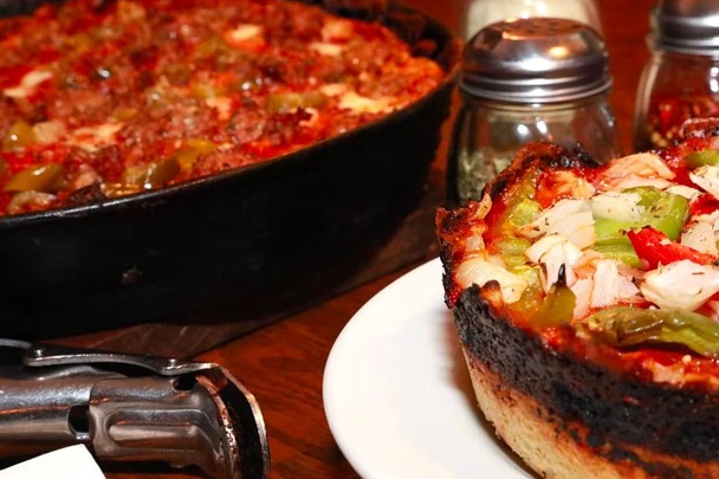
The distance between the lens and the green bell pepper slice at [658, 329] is 58.7 centimetres.
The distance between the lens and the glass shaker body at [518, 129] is 82.9 centimetres.
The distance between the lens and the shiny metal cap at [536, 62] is 80.9 centimetres.
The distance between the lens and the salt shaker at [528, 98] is 81.4 centimetres.
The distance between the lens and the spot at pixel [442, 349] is 67.4 centimetres.
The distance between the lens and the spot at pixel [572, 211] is 65.7 centimetres.
